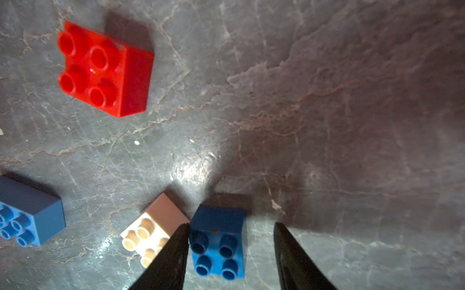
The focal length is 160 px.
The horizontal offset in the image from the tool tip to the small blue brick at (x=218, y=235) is 0.7 cm to the left.
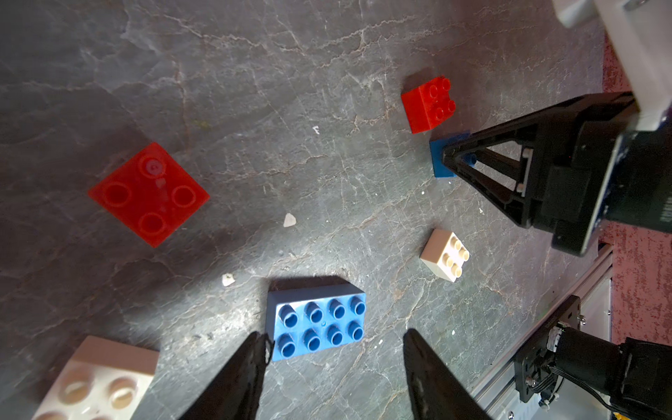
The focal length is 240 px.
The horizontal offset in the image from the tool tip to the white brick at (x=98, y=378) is 9.8 cm to the left.
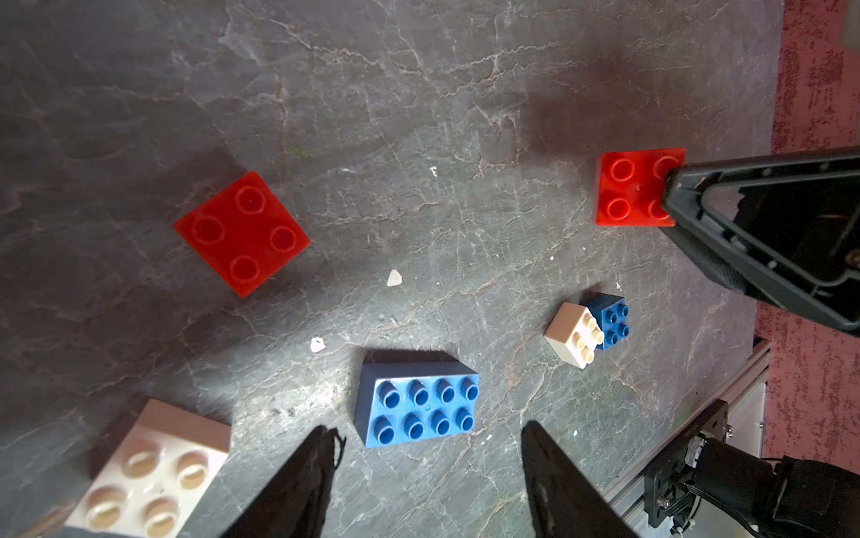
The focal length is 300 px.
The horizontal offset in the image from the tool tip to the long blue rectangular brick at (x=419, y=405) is 0.4 cm to the left.
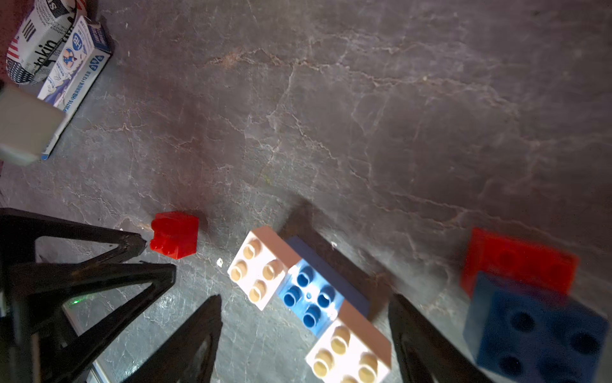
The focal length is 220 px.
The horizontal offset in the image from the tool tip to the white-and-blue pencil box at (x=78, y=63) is 26.1 cm to the left.
